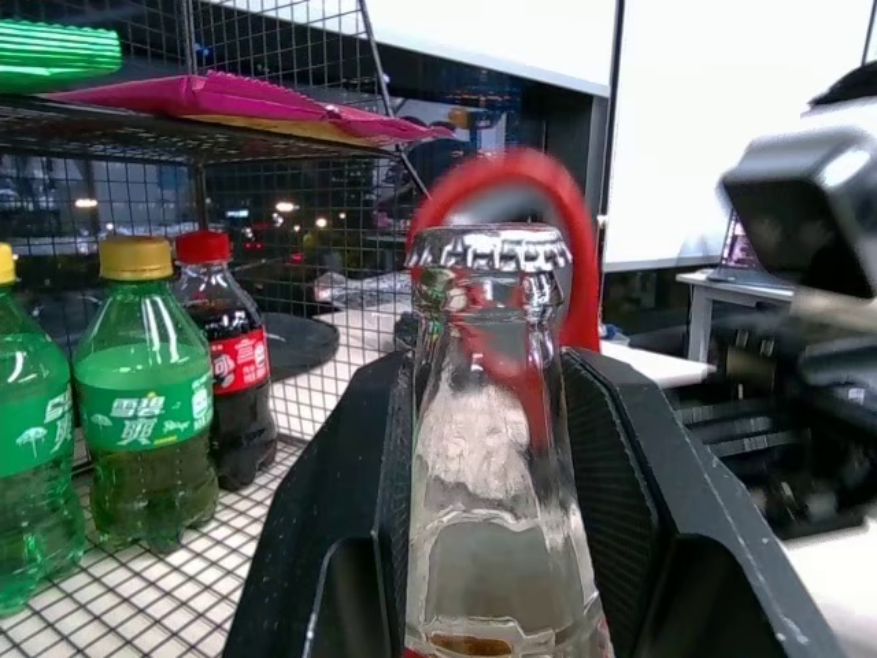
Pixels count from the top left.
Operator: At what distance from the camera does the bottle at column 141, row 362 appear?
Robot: It's 10.0 inches away.
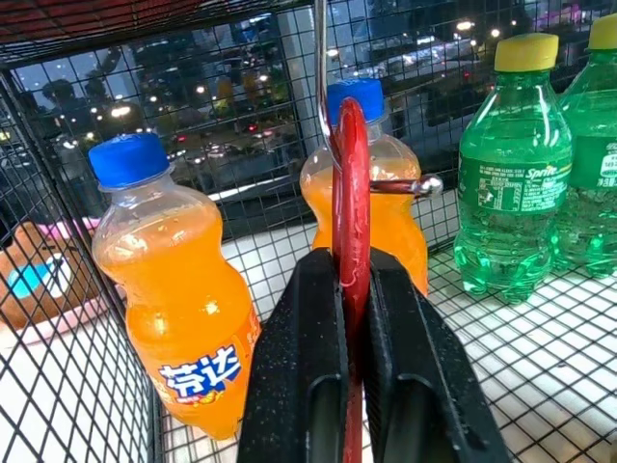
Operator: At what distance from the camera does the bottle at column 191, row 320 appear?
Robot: It's 6.9 inches away.
